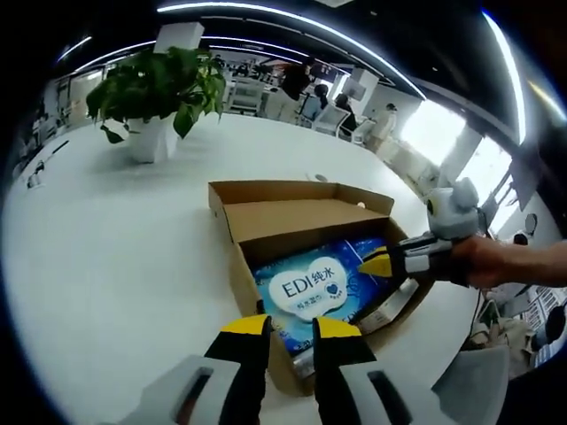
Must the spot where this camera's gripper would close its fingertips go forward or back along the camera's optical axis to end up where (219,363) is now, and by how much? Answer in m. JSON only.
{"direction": "back", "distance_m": 0.071}

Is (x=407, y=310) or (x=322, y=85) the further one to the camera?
(x=322, y=85)

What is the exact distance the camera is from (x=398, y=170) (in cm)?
382.0

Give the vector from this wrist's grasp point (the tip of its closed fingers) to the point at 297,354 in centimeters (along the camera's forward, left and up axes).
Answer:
(4.2, -0.8, -8.1)

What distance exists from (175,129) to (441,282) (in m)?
0.739

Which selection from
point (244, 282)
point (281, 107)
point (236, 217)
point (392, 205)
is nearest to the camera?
point (244, 282)

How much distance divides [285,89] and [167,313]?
2.692m

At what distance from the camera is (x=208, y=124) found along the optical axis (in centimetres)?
59.0

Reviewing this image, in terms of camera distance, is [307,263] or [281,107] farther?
[281,107]

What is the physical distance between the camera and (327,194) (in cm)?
41.2

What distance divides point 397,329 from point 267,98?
2914 millimetres

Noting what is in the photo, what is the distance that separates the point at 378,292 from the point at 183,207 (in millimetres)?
347

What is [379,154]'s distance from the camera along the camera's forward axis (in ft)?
10.207

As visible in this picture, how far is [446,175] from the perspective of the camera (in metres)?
1.967

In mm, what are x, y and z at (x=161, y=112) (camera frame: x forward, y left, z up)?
(250, 262, 236)

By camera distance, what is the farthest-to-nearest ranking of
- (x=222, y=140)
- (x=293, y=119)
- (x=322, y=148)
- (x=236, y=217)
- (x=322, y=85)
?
(x=293, y=119)
(x=322, y=85)
(x=322, y=148)
(x=222, y=140)
(x=236, y=217)

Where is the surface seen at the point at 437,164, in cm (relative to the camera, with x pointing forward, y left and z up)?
(319.9, -341.5, 154.9)

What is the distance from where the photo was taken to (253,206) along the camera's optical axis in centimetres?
29.4

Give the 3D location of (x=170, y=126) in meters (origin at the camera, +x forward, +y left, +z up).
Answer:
(0.312, 0.278, 0.239)

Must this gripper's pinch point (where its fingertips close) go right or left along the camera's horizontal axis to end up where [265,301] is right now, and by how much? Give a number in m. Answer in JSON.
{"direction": "left", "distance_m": 0.027}

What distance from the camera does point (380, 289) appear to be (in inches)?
9.52

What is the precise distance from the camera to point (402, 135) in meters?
3.759

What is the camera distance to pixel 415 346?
23.5 cm

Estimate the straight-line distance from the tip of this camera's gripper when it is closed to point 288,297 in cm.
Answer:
8.4

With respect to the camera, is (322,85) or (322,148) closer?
(322,148)

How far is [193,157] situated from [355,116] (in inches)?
116.63

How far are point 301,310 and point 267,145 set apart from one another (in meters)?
0.545
